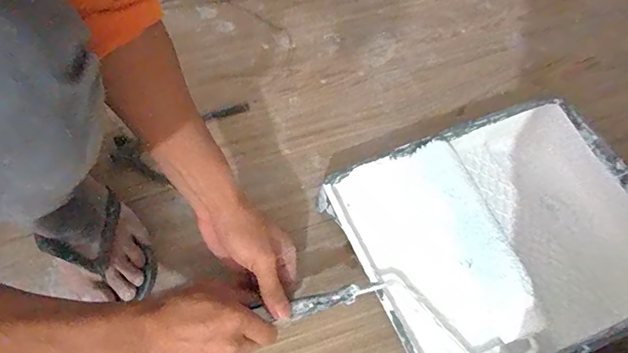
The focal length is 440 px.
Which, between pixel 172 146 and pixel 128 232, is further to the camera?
pixel 128 232

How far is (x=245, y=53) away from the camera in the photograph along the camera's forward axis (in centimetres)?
74.1

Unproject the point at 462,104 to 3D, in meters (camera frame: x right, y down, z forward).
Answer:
(0.228, -0.110, 0.717)

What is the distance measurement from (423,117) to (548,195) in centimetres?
20.1

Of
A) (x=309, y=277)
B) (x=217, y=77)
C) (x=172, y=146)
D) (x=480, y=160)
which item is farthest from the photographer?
(x=217, y=77)

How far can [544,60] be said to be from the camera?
76.1 cm

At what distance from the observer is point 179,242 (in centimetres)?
55.4

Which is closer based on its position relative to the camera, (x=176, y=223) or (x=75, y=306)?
(x=75, y=306)

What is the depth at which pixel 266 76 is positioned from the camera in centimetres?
71.8

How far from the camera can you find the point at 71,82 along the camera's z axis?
0.22 meters

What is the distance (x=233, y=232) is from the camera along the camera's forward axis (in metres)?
0.43

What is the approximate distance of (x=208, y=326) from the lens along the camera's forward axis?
1.243 feet

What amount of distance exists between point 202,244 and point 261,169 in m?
0.14

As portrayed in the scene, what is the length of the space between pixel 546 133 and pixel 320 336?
412 mm

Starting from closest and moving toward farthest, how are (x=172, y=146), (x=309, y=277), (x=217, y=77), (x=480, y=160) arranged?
(x=172, y=146) → (x=309, y=277) → (x=480, y=160) → (x=217, y=77)

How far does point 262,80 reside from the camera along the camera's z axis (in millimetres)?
712

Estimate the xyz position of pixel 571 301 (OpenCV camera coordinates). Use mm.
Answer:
(288, 143, 522)

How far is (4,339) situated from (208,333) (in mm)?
156

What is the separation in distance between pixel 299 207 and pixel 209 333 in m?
0.25

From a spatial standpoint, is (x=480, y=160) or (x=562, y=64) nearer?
(x=480, y=160)

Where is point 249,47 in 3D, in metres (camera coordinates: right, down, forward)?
(-0.112, -0.217, 0.749)

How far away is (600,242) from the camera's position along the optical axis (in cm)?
58.7

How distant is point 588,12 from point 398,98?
0.46 m
